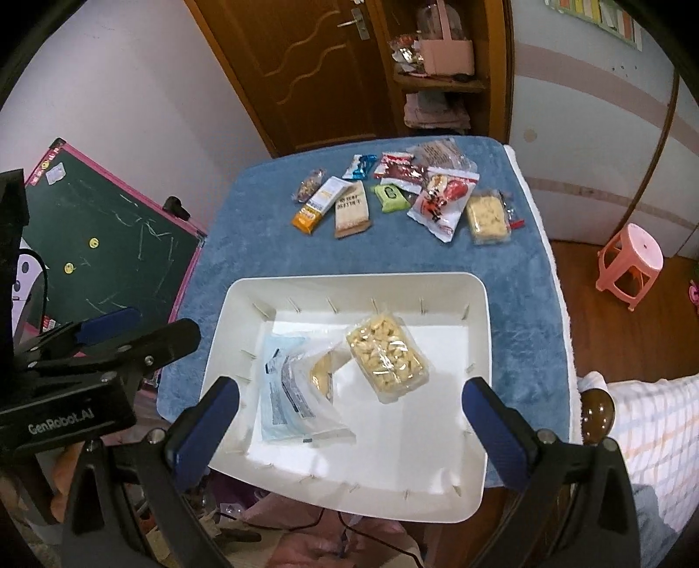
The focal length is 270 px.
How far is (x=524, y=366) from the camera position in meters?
0.276

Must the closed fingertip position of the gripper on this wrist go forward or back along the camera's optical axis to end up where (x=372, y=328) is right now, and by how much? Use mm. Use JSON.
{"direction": "forward", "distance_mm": 193}

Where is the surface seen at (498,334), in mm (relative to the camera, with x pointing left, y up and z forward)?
(-191, -44, 304)

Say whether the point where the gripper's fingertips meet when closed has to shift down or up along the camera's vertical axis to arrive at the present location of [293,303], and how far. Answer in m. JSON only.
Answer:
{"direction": "up", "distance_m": 0.031}

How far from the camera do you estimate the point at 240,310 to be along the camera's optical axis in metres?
0.355

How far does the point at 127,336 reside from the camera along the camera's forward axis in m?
0.088

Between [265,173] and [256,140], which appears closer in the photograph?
[265,173]

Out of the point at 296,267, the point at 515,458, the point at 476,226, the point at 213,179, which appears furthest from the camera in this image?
the point at 213,179

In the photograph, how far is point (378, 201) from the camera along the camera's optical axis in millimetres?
457

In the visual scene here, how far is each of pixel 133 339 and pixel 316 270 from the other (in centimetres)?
34.5

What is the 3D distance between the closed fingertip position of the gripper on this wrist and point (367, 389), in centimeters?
20.4

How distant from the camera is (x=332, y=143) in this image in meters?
1.492

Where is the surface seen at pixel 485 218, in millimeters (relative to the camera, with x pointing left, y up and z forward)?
(-203, 123, 350)

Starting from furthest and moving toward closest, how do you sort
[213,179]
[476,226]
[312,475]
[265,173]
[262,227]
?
1. [213,179]
2. [265,173]
3. [262,227]
4. [476,226]
5. [312,475]

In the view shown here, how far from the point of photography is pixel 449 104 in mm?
901

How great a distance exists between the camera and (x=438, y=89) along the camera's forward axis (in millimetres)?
624

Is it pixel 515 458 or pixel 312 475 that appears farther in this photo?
pixel 312 475

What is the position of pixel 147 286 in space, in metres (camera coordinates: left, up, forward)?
(0.590, 0.039, 0.616)

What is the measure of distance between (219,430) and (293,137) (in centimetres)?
179.8

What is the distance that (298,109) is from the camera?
126.8 cm

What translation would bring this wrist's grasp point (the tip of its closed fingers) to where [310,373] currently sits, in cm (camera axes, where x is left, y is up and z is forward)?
(4.7, -4.9, 17.2)

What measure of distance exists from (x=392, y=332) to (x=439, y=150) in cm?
36.6

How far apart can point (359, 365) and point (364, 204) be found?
275mm

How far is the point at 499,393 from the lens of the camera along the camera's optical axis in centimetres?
27.3

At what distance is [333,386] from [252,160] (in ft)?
5.167

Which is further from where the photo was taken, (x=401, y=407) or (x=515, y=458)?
(x=401, y=407)

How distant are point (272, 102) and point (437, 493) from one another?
1.808 m
